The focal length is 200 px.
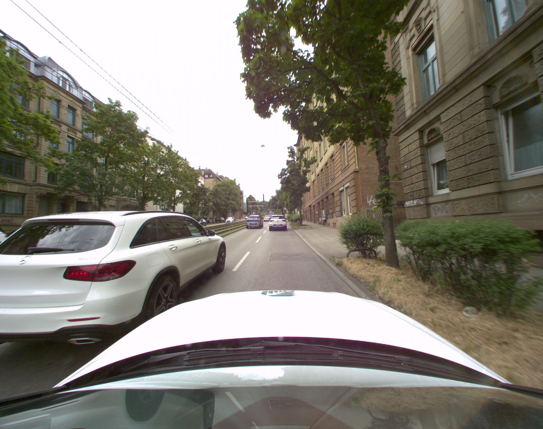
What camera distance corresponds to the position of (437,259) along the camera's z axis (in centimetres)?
259

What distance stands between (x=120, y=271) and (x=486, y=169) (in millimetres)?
7630

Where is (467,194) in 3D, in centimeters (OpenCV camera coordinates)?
(528, -50, 560)

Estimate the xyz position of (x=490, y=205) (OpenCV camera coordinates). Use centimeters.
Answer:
(530, -19, 501)

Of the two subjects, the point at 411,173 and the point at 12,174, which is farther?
the point at 12,174

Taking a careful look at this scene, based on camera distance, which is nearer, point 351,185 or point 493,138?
point 493,138

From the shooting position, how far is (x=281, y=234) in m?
16.1

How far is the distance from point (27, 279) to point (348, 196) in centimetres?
1555

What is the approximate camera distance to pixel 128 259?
2.30 meters

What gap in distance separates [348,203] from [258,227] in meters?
12.7

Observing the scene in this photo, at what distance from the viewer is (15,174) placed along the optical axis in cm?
2221

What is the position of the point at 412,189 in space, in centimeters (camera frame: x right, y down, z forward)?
(530, -92, 785)

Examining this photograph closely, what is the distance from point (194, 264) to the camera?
394 cm

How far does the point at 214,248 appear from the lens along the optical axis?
525 centimetres

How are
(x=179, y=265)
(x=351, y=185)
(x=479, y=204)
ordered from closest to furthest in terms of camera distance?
(x=179, y=265)
(x=479, y=204)
(x=351, y=185)

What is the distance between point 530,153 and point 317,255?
229 inches

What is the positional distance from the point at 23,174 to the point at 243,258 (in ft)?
89.2

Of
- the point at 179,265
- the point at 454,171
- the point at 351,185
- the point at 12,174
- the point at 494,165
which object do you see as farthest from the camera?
the point at 12,174

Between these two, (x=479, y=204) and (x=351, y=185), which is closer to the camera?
(x=479, y=204)

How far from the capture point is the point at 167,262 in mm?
2985

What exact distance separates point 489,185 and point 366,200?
26.2 ft

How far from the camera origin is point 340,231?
5830mm

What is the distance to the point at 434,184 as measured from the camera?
722cm
